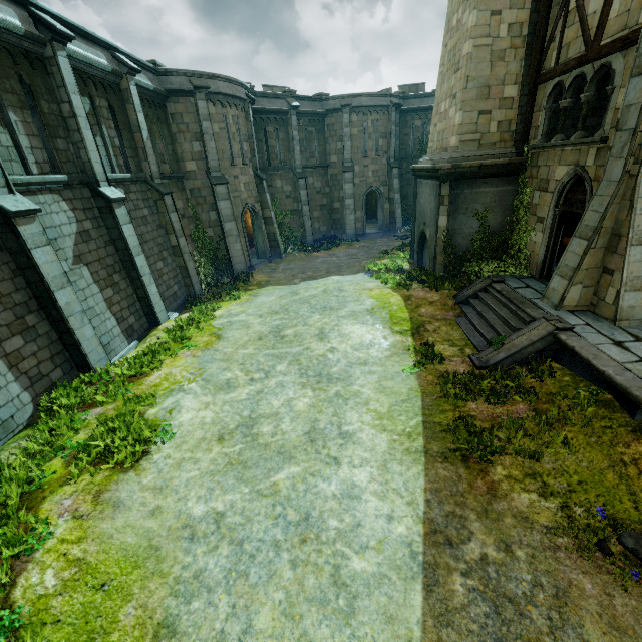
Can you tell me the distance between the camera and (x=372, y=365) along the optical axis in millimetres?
9516

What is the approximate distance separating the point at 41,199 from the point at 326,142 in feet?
70.3

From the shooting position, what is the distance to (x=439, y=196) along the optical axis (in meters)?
13.1

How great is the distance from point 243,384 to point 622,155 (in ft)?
36.5

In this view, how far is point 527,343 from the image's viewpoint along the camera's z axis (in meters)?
8.57

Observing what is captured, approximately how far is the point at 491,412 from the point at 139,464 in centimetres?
770

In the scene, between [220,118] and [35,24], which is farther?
[220,118]

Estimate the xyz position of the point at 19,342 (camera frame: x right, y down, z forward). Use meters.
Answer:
(-7.48, 0.54, 7.96)

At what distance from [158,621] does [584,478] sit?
7172mm

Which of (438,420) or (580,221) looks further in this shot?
(580,221)

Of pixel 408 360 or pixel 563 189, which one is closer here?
pixel 408 360

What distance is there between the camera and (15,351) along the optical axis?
309 inches

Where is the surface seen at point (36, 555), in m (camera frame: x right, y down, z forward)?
(-4.41, 3.63, 4.98)

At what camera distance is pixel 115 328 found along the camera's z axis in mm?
11141

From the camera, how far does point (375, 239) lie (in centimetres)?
2744

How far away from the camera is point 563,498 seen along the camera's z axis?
18.1 feet

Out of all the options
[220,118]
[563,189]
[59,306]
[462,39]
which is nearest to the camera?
[59,306]

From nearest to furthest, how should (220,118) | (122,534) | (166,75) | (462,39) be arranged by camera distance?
(122,534) < (462,39) < (166,75) < (220,118)

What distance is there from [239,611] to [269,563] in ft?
2.19

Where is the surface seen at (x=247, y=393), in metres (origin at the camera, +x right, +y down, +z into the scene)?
(-1.97, 1.94, 8.57)

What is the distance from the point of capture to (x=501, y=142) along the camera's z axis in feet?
40.1

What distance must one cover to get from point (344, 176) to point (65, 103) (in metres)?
19.3

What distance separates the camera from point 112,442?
6789mm
